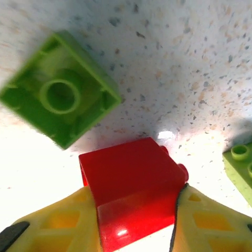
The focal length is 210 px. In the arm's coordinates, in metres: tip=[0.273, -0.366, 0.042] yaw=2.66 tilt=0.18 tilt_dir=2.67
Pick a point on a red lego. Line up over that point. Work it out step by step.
Red lego: at (129, 178)
Going straight down, the gripper lands at: (137, 200)
Gap right in the image ≈ -0.003 m
Gap up in the image ≈ 0.015 m
Image right, in the arm's axes = (cos(yaw), sin(yaw)) = (cos(2.66), sin(2.66)) = (-0.886, 0.463)
Image up, in the arm's axes = (-sin(yaw), cos(yaw)) = (-0.463, -0.886)
Move = gap right × image right + gap up × image up = -0.003 × (-0.886, 0.463) + 0.015 × (-0.463, -0.886) = (-0.004, -0.015) m
New position = tip + move = (0.273, -0.366) + (-0.004, -0.015) = (0.269, -0.381) m
Distance to move = √((-0.004)² + (-0.015)²) = 0.016 m
Lined up before moving (within 0.02 m)? 0.016 < 0.02, so yes
